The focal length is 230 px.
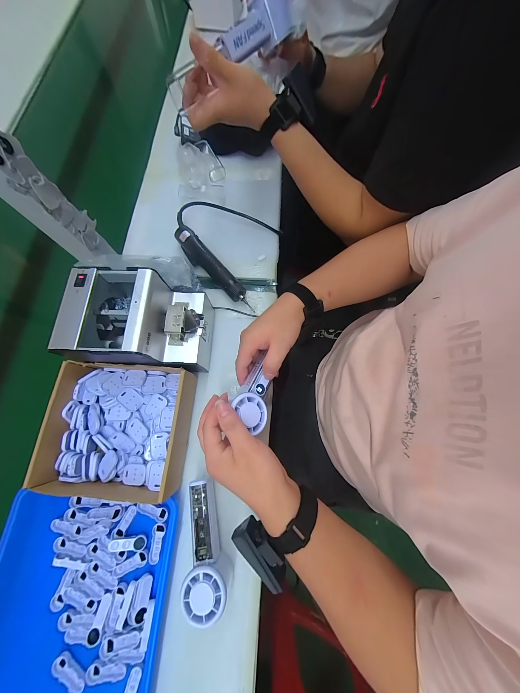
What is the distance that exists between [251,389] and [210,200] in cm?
46.6

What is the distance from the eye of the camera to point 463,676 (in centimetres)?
16.8

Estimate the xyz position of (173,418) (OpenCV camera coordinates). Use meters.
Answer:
(-0.143, 0.119, 0.375)

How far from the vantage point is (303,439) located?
1.593 feet

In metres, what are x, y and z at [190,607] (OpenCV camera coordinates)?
(-0.086, 0.322, 0.280)

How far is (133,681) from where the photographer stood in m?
0.301

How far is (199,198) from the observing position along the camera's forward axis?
0.519m

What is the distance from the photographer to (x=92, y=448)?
376 millimetres

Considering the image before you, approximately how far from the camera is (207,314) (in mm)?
445

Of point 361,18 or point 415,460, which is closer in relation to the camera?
point 415,460

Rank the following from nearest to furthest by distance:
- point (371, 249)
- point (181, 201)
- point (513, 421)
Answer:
point (513, 421)
point (371, 249)
point (181, 201)

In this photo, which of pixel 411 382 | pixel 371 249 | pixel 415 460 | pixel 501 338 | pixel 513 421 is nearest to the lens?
pixel 513 421

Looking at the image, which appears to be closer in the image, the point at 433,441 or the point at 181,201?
the point at 433,441

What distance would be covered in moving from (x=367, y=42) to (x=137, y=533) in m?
1.162

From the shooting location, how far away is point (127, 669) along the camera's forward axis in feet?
0.991

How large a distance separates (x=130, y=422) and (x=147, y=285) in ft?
0.752

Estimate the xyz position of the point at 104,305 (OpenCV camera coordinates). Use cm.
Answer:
(-24.0, -6.4, 34.9)

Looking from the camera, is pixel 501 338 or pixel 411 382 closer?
pixel 501 338

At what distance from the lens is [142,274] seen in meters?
0.322

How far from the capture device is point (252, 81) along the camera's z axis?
1.050ft

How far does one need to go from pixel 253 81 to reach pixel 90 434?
22.94 inches

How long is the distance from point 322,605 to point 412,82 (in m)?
0.612

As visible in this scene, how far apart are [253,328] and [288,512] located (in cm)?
22.8
